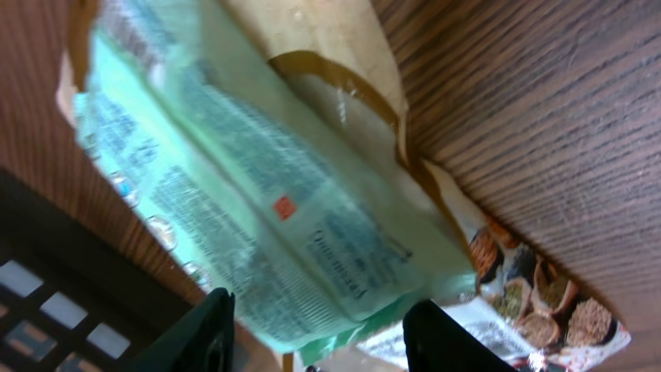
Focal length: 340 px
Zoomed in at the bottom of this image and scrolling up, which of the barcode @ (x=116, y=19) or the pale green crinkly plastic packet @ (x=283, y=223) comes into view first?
the pale green crinkly plastic packet
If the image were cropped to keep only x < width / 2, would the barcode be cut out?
no
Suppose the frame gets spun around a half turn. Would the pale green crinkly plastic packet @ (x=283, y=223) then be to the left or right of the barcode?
left
